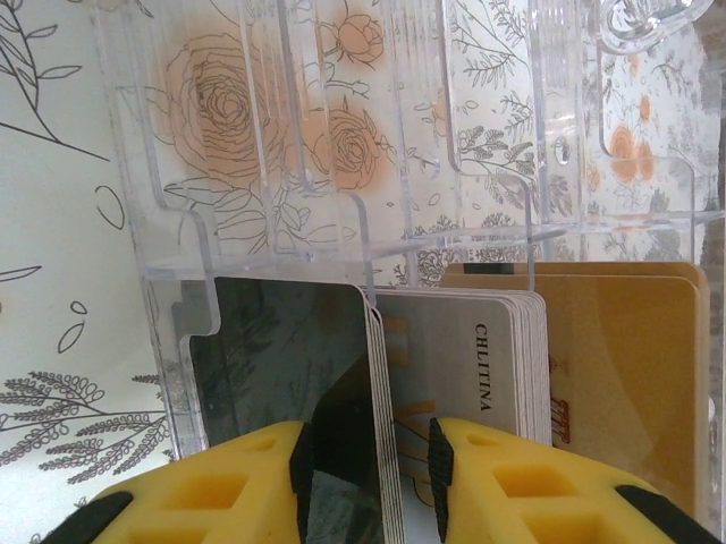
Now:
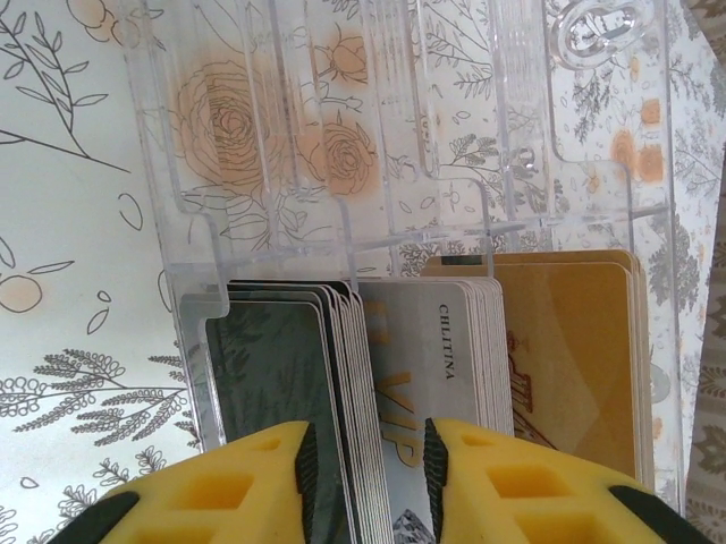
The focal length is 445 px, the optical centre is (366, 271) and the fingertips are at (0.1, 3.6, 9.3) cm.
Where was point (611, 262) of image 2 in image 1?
[676, 276]
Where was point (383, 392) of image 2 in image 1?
[403, 422]
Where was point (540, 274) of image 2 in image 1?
[586, 288]
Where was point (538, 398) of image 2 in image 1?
[577, 427]
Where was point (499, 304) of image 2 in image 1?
[543, 322]
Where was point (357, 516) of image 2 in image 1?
out of view
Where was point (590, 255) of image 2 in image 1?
[649, 267]
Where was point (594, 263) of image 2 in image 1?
[655, 277]
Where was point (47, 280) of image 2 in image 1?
[9, 289]
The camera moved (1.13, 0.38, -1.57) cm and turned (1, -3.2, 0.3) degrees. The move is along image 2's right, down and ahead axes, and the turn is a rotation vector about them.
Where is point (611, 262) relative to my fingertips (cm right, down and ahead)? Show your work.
Match in image 1: (676, 276)
Lens distortion: small
Without the rotation = (676, 276) rotated by (-1, 3.2, -0.3) degrees = (715, 282)
Parallax in x = 715 − 611 = 104 px
Pixels from centre = 715 − 366 = 349 px
Depth = (focal length × move right − pixels from centre × move ahead) / parallax = (445 × 1.13 − 349 × (-1.57)) / 104 = (502.85 − (-547.93)) / 104 = 1050.78 / 104 = 10.1 cm
Right of the camera = (x − centre x) × depth / focal length = (611 − 366) × 10.1 / 445 = 5.6 cm
Down from the camera = (y − centre y) × depth / focal length = (262 − 271) × 10.1 / 445 = -0.2 cm
Offset = (right, down, depth) − fingertips = (5.6, -0.2, 10.1) − (0.1, 3.6, 9.3) = (5.5, -3.8, 0.8) cm
Between the fingers? no
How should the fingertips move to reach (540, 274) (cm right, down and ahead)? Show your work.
Match in image 1: (586, 288)
Lens distortion: small
Without the rotation = (586, 288) rotated by (-1, 3.2, -0.3) degrees = (618, 295)
Parallax in x = 618 − 540 = 78 px
Pixels from centre = 618 − 366 = 252 px
Depth = (focal length × move right − pixels from centre × move ahead) / parallax = (445 × 1.13 − 252 × (-1.57)) / 78 = (502.85 − (-395.64)) / 78 = 898.49 / 78 = 11.5 cm
Right of the camera = (x − centre x) × depth / focal length = (540 − 366) × 11.5 / 445 = 4.5 cm
Down from the camera = (y − centre y) × depth / focal length = (274 − 271) × 11.5 / 445 = 0.1 cm
Offset = (right, down, depth) − fingertips = (4.5, 0.1, 11.5) − (0.1, 3.6, 9.3) = (4.4, -3.5, 2.2) cm
Between the fingers? no
